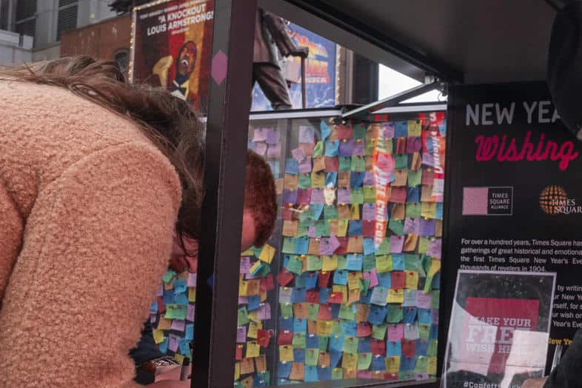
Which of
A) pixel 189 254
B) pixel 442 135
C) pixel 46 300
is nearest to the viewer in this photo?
pixel 46 300

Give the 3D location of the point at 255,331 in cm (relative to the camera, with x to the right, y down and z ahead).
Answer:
(-19, 77, 506)

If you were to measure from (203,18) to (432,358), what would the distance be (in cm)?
760

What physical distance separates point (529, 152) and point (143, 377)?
4.60ft

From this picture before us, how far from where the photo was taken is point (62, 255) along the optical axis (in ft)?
3.91

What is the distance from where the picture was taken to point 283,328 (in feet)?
16.2

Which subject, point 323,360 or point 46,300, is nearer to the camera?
point 46,300

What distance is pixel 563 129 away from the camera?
8.86 ft

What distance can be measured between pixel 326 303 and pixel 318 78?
701 cm

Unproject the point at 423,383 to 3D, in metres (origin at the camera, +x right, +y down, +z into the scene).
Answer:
(0.42, 0.60, 2.79)

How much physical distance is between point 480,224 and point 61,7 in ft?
140

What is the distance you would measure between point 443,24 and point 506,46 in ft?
0.84

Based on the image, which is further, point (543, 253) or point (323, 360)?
point (323, 360)

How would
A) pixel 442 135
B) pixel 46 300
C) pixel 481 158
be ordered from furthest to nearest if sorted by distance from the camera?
pixel 442 135, pixel 481 158, pixel 46 300

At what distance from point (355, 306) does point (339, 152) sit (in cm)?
83

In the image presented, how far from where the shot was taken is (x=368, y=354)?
4577mm

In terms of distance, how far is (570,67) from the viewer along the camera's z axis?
1.95 meters

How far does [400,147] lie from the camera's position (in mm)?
4581

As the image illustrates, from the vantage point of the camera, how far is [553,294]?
2.51 metres

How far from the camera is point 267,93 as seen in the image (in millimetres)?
5050

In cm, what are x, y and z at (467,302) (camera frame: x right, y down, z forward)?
(52, 32, 258)

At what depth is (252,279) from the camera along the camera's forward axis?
5092mm

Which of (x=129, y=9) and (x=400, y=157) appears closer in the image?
(x=400, y=157)
